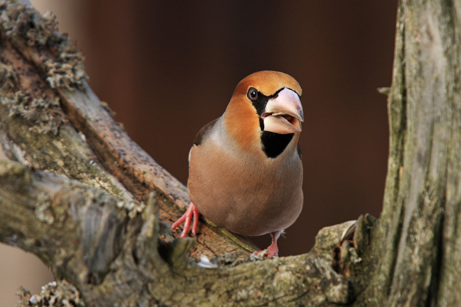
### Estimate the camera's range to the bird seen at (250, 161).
Approximately 32.8 cm.

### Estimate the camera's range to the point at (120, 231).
Approximately 24.2 cm.

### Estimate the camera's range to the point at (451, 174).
Approximately 22.4 cm.

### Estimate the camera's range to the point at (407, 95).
Approximately 23.0 cm.

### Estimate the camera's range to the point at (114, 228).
Approximately 24.1 cm.

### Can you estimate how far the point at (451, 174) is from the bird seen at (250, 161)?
Approximately 12.7 cm.

